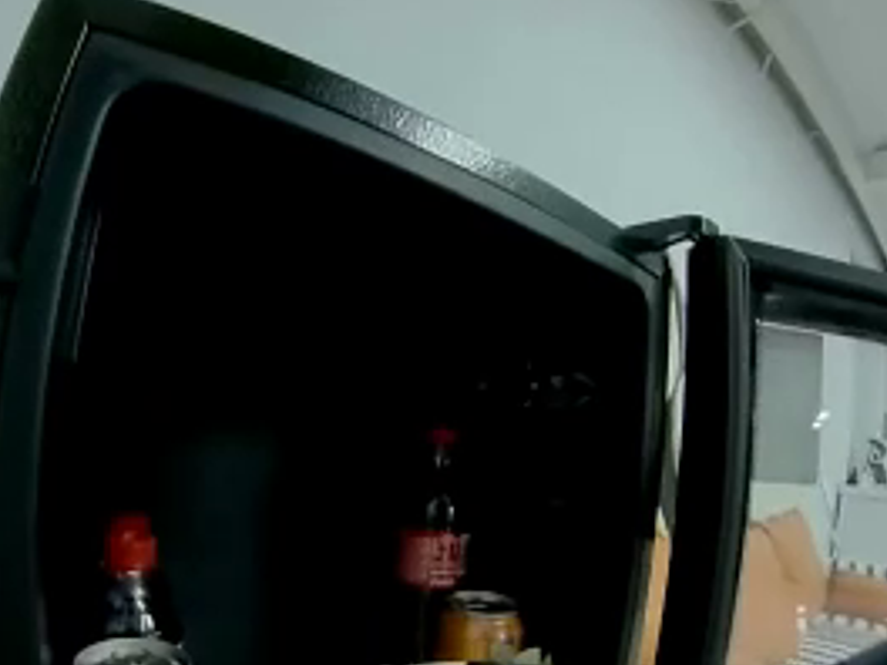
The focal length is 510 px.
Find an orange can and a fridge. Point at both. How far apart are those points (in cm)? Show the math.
Orange can: at (475, 626), depth ≈ 32.9 cm
Fridge: at (700, 411), depth ≈ 28.9 cm
Gap across the image ≈ 20.0 cm
Depth gap = 32.9 − 28.9 = 4.0 cm
Straight-line distance = √(gap across the image² + depth gap²) = √(20.0² + 4.0²) = 20.4 cm
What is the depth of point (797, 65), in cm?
176.5
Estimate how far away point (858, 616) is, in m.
1.220
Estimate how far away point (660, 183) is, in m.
1.269
